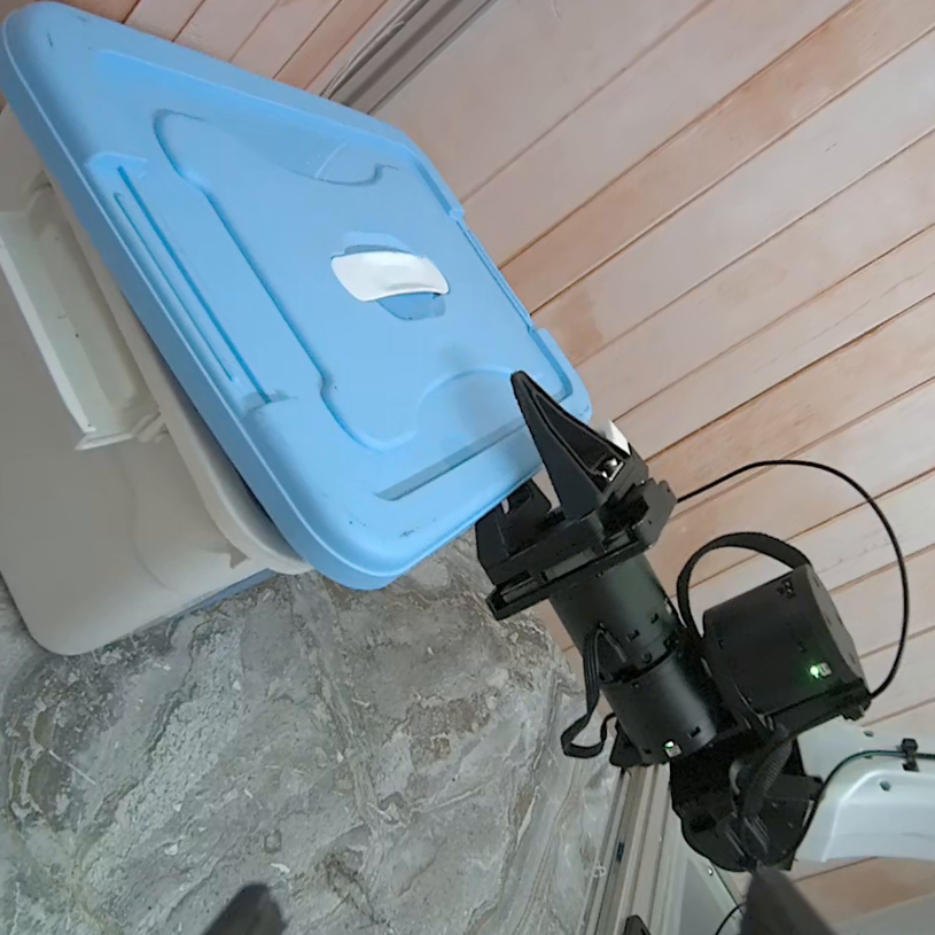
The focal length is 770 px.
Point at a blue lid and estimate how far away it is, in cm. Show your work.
Location: (339, 324)
Opposite edges: (139, 32), (474, 520)
Size in the image = √((474 - 139)² + (520 - 32)²) = 592 px
True size ≈ 24.5 cm
Distance from the camera = focal length · true size / size in the image = 770 · 24.5 / 592 = 31.9 cm
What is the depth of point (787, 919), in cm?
8.3
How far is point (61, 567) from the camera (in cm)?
33.8
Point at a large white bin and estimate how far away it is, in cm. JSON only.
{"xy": [124, 520], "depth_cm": 31.0}
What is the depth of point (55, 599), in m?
0.349
